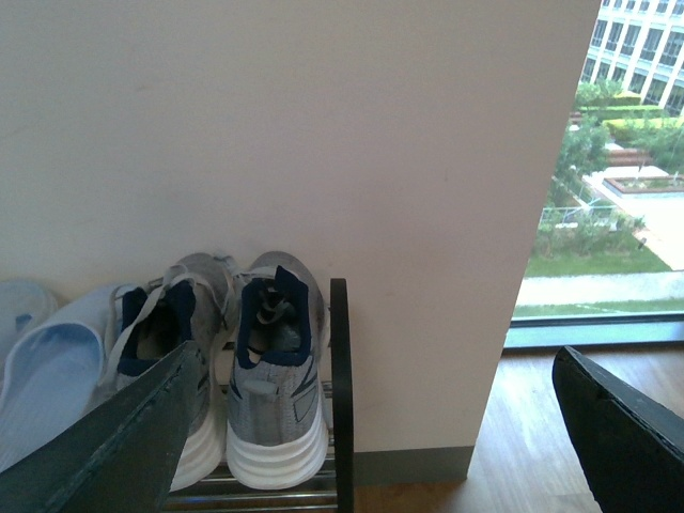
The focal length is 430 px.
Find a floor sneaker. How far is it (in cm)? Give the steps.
Pixel: (276, 449)
Edges: (232, 370), (316, 370)
Apparent size = 316 - 232 = 84 px
True size ≈ 6.9 cm
Depth = focal length × true size / apparent size = 430 × 6.9 / 84 = 35.3 cm
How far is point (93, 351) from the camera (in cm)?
41.2
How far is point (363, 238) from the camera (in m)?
0.52
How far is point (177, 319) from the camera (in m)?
0.39
